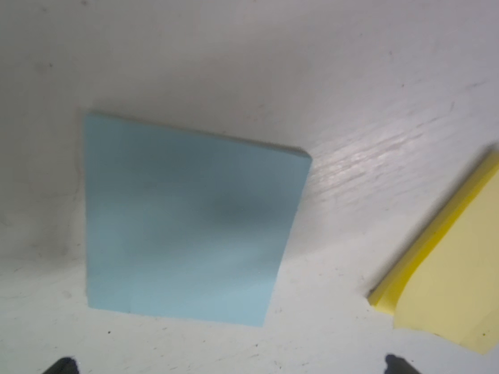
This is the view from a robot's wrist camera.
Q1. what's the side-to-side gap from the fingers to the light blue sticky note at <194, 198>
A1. About 17 millimeters to the left.

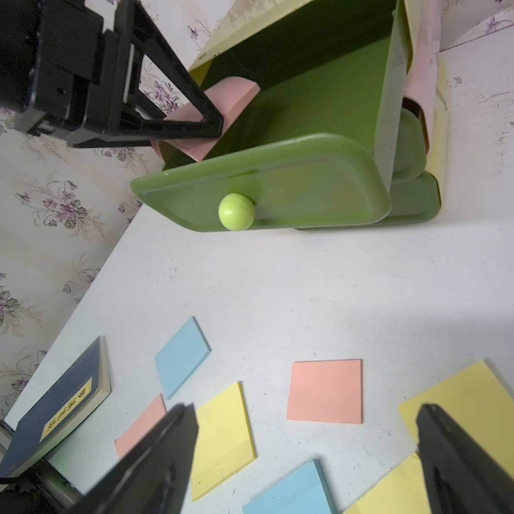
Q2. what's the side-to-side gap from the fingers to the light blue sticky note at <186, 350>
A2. About 157 millimeters to the left.

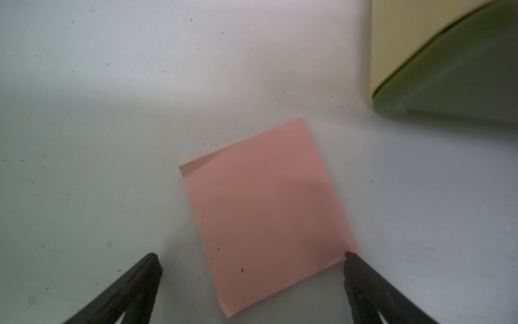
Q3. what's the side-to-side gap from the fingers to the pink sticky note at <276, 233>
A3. About 11 millimeters to the right.

